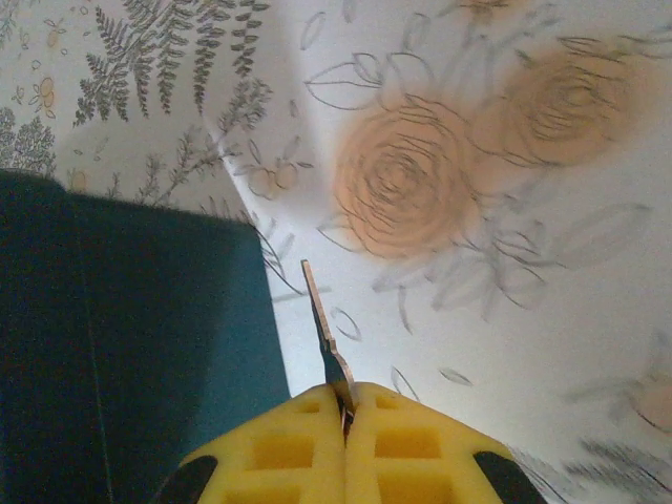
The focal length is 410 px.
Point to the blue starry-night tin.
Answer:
(126, 347)

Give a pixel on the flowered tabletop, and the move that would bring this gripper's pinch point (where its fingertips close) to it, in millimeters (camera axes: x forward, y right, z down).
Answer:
(547, 315), offset (0, 47, -21)

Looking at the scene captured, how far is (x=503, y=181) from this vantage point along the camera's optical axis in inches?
3.92

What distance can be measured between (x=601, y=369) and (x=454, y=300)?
0.113 feet

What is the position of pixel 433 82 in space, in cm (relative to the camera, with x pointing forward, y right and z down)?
(10.9, 2.5, -4.5)

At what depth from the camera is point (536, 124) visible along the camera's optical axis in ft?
0.317

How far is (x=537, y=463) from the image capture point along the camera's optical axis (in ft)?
0.305

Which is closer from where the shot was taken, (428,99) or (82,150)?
(428,99)

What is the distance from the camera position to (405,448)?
7.3cm

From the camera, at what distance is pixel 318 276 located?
0.403 feet

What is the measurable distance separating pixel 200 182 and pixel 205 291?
59 millimetres

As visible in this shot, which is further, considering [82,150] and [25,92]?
[25,92]

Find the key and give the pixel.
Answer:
[319, 315]

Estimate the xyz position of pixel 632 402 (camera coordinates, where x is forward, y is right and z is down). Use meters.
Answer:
(0.085, 0.062, 0.032)

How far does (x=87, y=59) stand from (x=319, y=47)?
12.7 centimetres

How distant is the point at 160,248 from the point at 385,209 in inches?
2.30

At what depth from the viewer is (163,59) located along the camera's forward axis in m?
0.161

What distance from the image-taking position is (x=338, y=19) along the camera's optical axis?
4.87 inches

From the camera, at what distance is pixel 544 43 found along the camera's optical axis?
3.80 inches

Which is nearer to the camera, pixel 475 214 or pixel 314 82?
pixel 475 214
